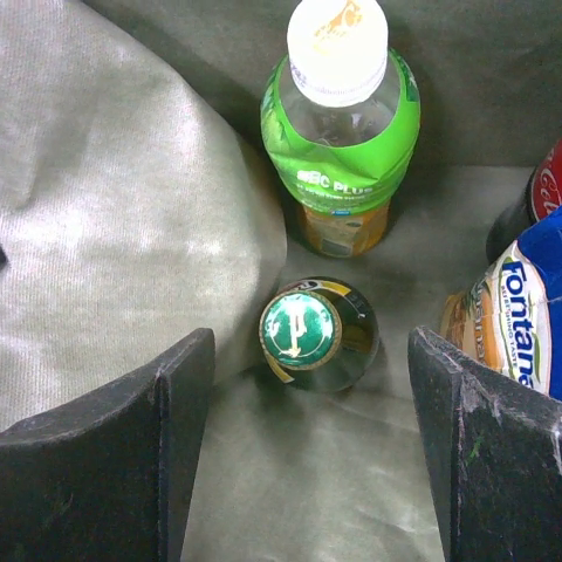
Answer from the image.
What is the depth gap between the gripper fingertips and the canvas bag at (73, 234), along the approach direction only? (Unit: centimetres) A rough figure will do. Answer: 3 cm.
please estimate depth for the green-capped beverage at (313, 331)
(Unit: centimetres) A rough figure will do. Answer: 15 cm.
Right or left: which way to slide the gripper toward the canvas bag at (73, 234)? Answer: Left.
